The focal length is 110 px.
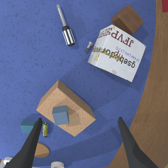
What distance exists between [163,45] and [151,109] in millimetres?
932

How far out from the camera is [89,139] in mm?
328

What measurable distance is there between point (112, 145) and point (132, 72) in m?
0.296

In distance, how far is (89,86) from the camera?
27.1cm

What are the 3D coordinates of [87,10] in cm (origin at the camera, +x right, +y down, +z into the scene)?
(0.9, -17.0, 21.4)

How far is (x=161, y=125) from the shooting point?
1606 millimetres

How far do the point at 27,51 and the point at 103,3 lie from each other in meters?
0.216

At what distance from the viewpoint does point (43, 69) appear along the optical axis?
23.9cm

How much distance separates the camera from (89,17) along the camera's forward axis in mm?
221

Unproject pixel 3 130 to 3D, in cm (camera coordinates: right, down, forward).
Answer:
(-26.2, 15.3, 26.8)

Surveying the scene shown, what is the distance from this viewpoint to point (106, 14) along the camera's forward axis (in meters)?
0.224

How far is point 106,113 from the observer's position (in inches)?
12.00

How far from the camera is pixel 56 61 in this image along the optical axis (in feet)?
0.784

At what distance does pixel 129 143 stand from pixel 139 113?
1533 mm
